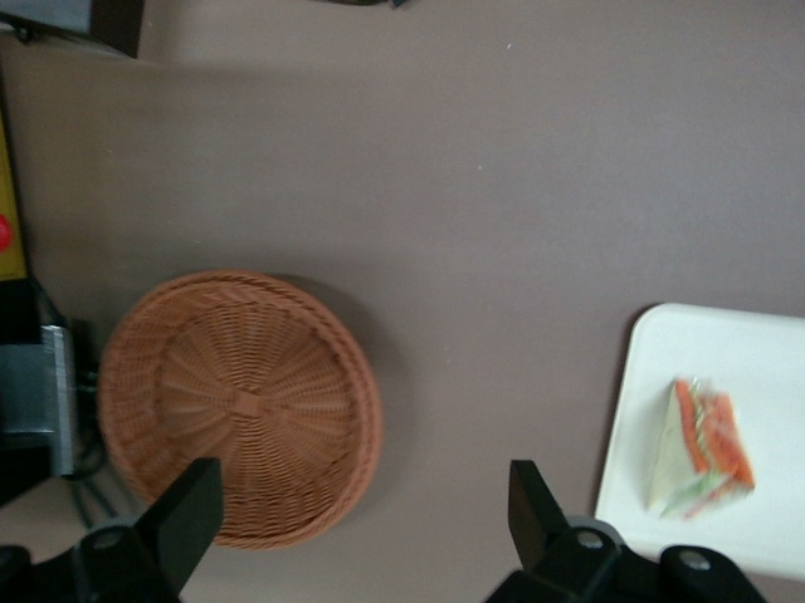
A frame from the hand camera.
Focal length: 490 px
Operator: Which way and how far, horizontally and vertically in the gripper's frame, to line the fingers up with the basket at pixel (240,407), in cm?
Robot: left: 16 cm and down: 11 cm
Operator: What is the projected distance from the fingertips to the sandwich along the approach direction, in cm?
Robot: 24 cm
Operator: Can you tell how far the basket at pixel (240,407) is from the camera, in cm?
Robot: 52 cm
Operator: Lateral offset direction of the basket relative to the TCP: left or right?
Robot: left
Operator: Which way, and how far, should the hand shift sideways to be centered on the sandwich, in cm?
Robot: right: 27 cm
